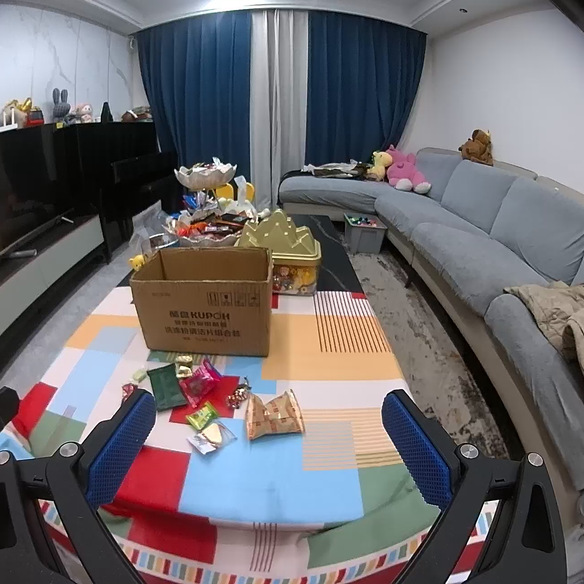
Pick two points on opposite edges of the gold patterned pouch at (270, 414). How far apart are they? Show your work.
Physical size ≈ 7.9 cm
Endpoints: (244, 418), (300, 410)
Size in pixels = sqrt((300 - 244)^2 + (418 - 410)^2) = 57 px
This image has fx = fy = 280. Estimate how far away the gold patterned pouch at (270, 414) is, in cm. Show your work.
Depth = focal length * physical size / size in pixels = 280 * 7.9 / 57 = 38.8 cm
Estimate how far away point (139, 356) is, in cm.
49.1
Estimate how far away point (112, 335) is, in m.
0.541
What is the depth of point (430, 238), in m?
1.124
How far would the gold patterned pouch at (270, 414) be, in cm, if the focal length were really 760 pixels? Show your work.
Depth = focal length * physical size / size in pixels = 760 * 7.9 / 57 = 105.3 cm
